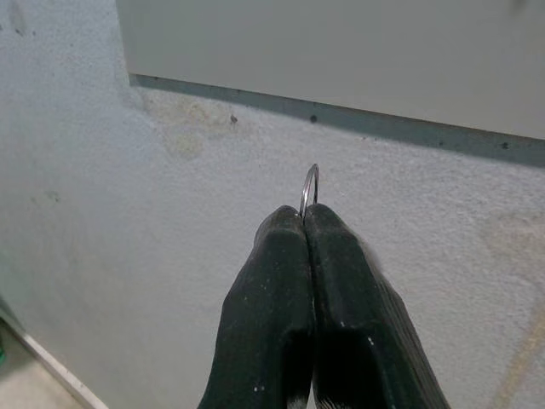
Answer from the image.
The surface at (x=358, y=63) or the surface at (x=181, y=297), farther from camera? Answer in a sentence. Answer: Seen from the camera, of the surface at (x=358, y=63) and the surface at (x=181, y=297) the further one is the surface at (x=181, y=297).
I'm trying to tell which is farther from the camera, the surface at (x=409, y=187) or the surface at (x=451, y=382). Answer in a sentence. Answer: Comparing the surface at (x=451, y=382) and the surface at (x=409, y=187), the more distant object is the surface at (x=451, y=382).
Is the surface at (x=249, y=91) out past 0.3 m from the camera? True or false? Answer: false
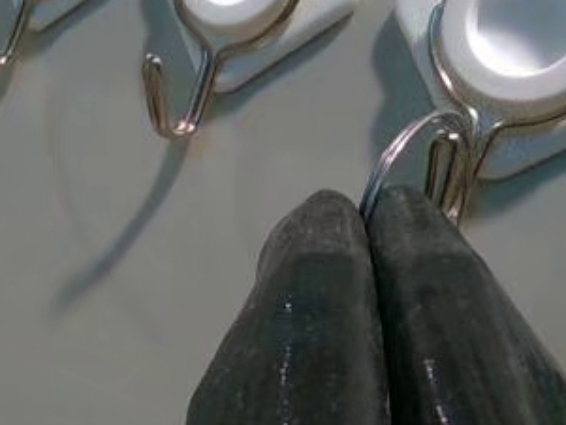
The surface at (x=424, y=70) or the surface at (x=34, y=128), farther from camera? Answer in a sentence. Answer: Seen from the camera, of the surface at (x=424, y=70) and the surface at (x=34, y=128) the further one is the surface at (x=34, y=128).
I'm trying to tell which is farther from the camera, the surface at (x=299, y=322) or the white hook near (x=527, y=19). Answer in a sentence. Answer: Comparing the white hook near (x=527, y=19) and the surface at (x=299, y=322), the more distant object is the white hook near (x=527, y=19).
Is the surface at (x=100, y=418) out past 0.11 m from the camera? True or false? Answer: true
